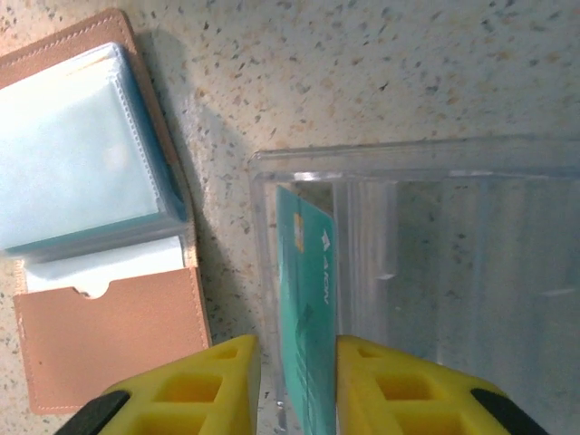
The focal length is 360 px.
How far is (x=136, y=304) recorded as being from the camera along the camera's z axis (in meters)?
0.15

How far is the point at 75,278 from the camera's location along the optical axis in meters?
0.16

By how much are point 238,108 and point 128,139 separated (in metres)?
0.04

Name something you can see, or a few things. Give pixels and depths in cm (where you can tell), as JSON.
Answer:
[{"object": "holder", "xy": [110, 344], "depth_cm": 15.3}, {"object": "clear plastic box", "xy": [435, 236]}, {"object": "teal credit card", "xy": [308, 300], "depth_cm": 9.2}]

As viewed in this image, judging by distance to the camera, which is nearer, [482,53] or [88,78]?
[482,53]

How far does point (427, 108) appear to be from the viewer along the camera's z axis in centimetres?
11.6

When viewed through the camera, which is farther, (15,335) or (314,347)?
(15,335)

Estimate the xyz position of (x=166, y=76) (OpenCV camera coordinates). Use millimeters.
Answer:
(-48, -55, 135)

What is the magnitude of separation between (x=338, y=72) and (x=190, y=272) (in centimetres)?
9.2

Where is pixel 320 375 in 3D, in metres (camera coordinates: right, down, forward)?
(0.008, 0.040, 0.092)

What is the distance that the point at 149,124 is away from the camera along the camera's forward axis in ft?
0.44

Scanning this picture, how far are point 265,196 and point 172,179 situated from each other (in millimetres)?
38

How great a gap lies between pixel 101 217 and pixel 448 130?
0.13 m

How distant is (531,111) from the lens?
4.28 inches

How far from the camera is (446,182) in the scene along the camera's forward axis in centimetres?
12.0

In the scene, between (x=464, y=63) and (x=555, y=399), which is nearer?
(x=464, y=63)

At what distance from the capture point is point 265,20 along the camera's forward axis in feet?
0.40

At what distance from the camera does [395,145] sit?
4.77 inches
